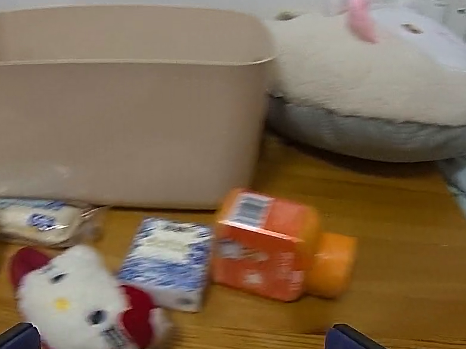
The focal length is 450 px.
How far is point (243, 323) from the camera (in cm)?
24.6
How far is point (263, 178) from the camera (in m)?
0.37
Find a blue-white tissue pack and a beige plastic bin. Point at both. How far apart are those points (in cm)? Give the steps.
Blue-white tissue pack: pixel (170, 264), depth ≈ 25.4 cm
Beige plastic bin: pixel (84, 124), depth ≈ 26.8 cm
Offset across the image ≈ 10.2 cm
Depth offset = 26.8 - 25.4 = 1.4 cm
Total distance = √(offset across the image² + depth offset²) = √(10.2² + 1.4²) = 10.3 cm
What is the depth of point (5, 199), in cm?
30.5
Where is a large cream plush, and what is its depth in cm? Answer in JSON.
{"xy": [382, 88], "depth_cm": 31.6}
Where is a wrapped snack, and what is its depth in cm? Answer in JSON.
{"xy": [39, 219], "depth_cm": 28.0}
